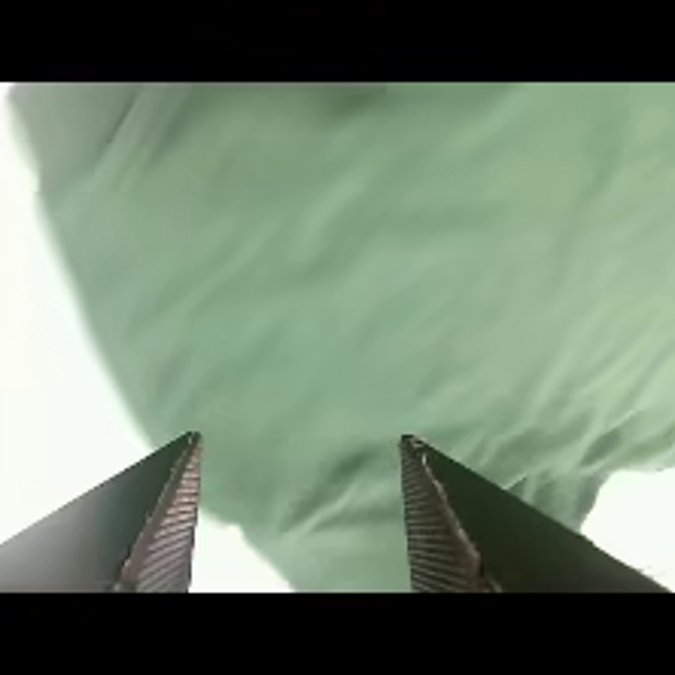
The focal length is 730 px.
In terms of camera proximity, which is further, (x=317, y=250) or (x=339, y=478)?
(x=339, y=478)

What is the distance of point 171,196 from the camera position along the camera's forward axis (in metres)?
0.203

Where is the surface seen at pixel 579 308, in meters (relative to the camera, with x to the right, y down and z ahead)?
(0.105, -0.013, 0.322)

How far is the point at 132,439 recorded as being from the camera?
0.242 meters

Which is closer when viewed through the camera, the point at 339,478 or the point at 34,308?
the point at 34,308

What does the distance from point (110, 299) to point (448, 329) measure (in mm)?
135

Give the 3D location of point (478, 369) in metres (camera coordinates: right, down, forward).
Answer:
(0.060, 0.014, 0.312)

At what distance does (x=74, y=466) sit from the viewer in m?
0.236

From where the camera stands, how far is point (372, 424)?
0.298m

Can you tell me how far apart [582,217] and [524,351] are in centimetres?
6.3

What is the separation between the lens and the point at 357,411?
29.0cm

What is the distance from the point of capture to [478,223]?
0.266m

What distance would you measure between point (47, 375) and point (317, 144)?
0.105 meters

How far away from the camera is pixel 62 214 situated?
0.190 m

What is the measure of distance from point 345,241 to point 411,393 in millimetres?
85

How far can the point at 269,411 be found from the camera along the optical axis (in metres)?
0.267

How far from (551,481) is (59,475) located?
0.265 m

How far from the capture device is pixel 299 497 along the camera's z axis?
0.992 ft

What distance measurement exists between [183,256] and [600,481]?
0.308 m

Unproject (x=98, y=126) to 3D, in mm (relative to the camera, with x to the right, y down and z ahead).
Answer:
(-60, -53, 182)

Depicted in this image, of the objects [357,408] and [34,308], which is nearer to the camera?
[34,308]
